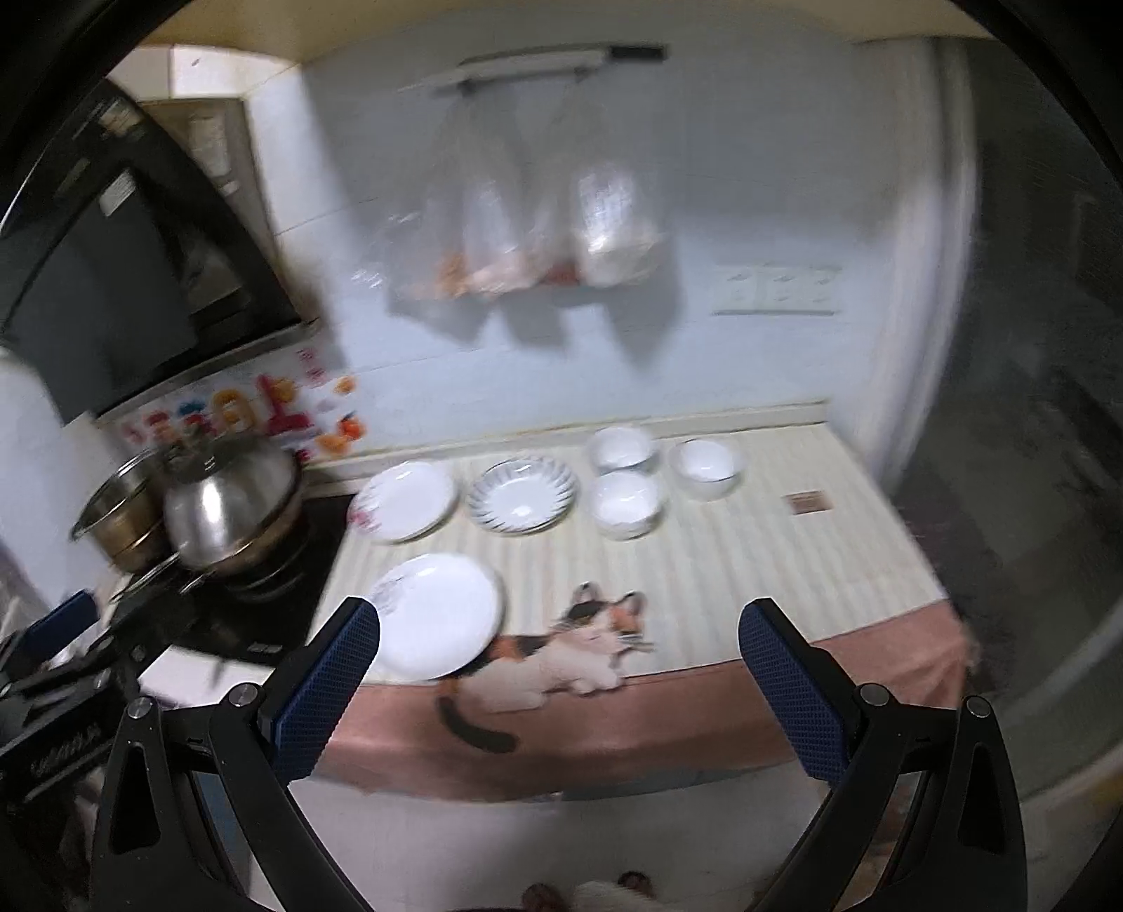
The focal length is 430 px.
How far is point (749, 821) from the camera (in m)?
0.790
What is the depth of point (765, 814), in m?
0.792
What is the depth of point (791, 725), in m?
0.079
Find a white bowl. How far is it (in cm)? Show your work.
Location: (625, 504)
Edges: (591, 497), (659, 512)
Size in the image = √((659 − 591)² + (512 − 497)²) = 70 px
Real size ≈ 11.2 cm
Distance = focal length × real size / size in the image = 430 × 11.2 / 70 = 68.8 cm
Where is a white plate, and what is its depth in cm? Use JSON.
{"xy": [439, 606], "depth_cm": 57.9}
